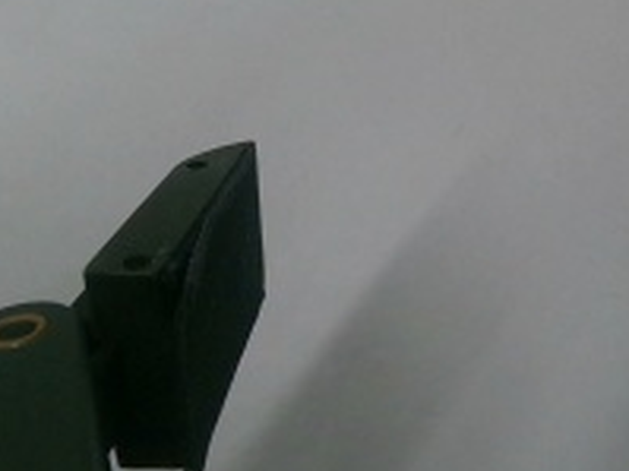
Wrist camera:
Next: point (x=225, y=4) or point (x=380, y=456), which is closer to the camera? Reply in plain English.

Point (x=380, y=456) is nearer.

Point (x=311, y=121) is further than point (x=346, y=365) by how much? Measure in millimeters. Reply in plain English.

26 millimetres behind.

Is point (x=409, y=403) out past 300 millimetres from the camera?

nope

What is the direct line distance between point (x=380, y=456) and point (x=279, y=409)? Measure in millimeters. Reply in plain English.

About 22 millimetres, straight-line.

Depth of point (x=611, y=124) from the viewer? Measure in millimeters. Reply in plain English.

Somewhere near 165 millimetres.

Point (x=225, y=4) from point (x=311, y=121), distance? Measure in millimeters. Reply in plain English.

Estimated: 45 millimetres.

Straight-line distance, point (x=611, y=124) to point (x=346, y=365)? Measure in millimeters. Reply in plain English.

My estimate is 90 millimetres.

